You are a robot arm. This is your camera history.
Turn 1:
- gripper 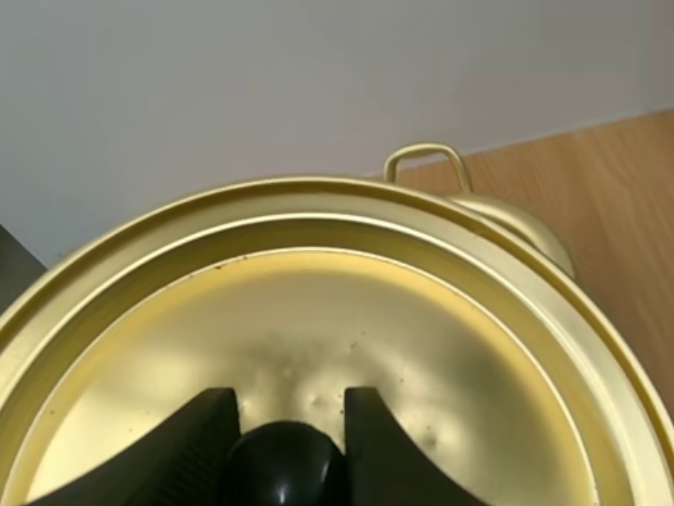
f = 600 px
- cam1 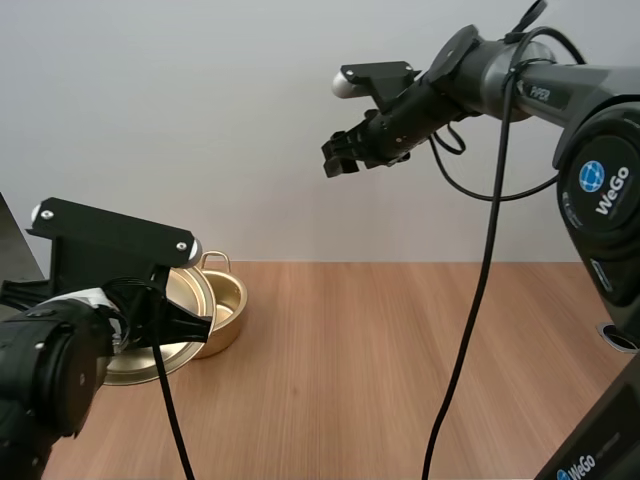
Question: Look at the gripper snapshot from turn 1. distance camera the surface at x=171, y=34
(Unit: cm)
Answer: ~43.6 centimetres

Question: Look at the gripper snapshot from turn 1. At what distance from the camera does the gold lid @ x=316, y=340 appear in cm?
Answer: ~15.7 centimetres

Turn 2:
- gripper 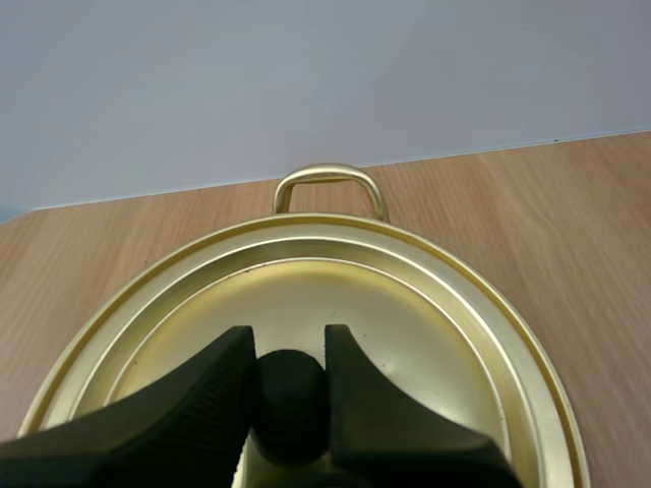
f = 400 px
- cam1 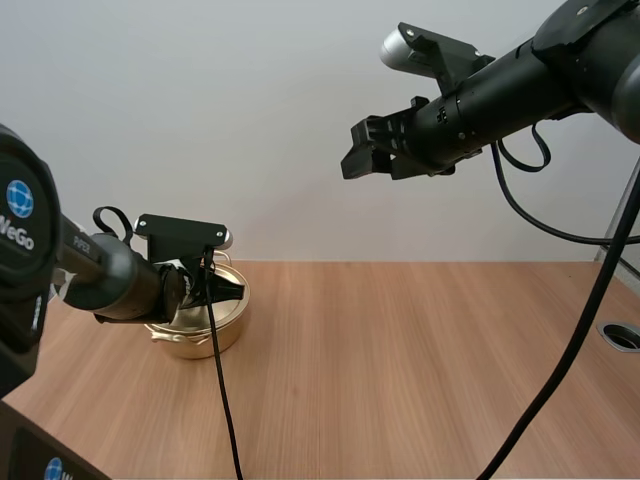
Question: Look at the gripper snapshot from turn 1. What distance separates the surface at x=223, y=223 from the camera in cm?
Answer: ~16.1 centimetres

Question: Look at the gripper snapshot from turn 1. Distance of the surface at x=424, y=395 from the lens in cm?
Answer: ~14.9 centimetres

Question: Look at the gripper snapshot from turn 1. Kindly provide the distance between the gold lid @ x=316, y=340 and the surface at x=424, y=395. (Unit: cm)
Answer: ~3.2 centimetres

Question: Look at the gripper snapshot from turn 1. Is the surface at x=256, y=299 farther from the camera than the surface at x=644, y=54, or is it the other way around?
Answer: the surface at x=644, y=54

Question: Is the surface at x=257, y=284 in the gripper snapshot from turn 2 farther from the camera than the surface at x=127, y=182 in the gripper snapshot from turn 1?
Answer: no

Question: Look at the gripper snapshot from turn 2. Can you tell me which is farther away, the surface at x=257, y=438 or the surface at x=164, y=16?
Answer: the surface at x=164, y=16

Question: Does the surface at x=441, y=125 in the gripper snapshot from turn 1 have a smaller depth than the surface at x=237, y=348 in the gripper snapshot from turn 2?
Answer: no

